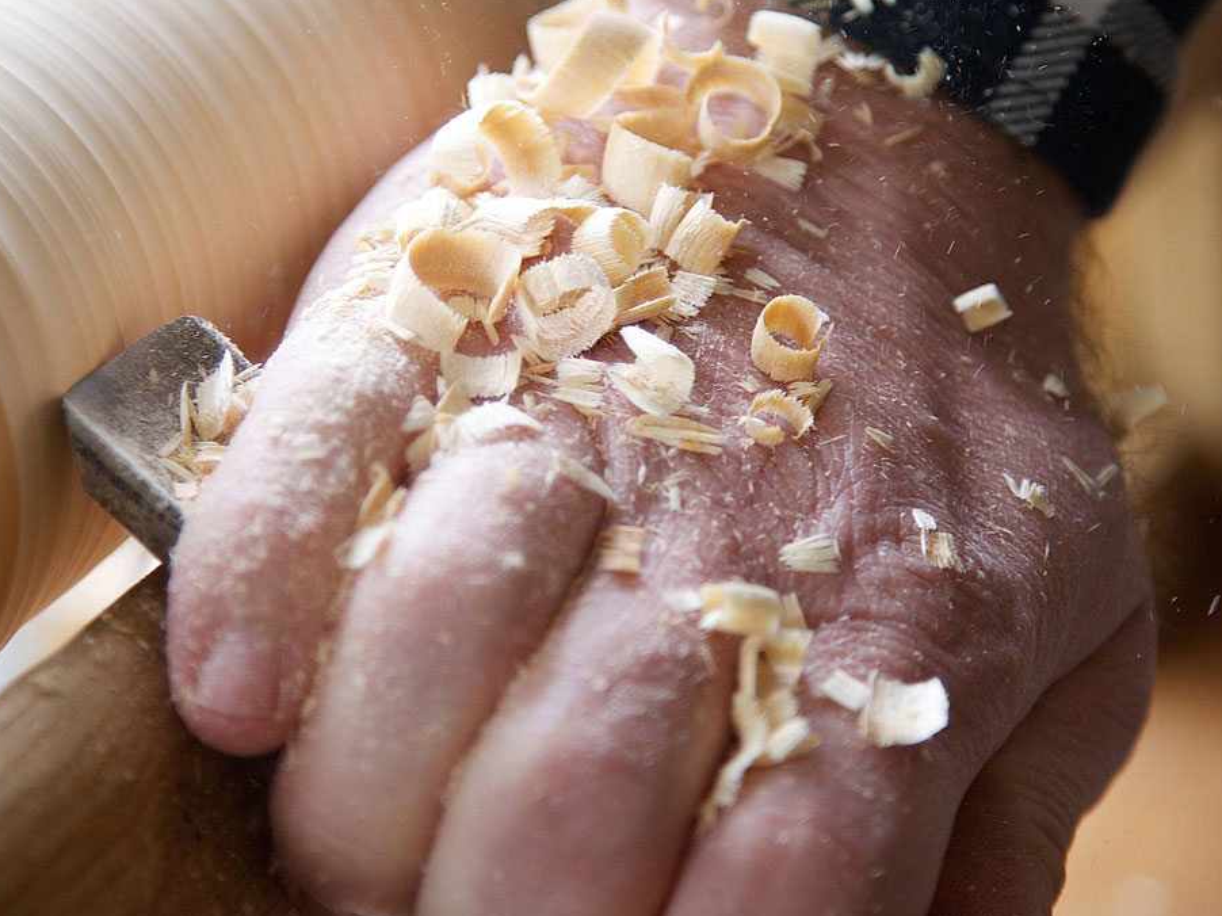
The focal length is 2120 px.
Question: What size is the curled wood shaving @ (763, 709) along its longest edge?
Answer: 2.4 centimetres

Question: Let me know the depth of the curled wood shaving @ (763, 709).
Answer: 22.2 centimetres

